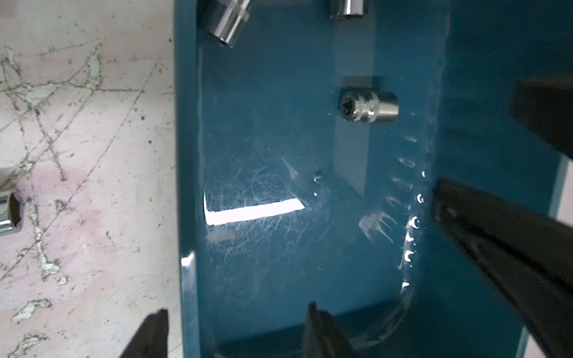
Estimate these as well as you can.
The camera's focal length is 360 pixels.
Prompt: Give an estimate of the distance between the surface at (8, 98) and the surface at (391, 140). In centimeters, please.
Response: 19.3 centimeters

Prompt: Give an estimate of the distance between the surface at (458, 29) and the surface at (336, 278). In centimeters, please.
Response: 14.9 centimeters

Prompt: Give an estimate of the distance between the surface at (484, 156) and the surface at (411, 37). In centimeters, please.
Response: 6.9 centimeters

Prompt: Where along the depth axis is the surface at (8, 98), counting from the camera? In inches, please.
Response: It's 5.2 inches away.

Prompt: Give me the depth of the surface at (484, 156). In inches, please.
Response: The surface at (484, 156) sits about 7.9 inches away.

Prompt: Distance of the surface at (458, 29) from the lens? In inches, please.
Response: Around 7.8 inches.

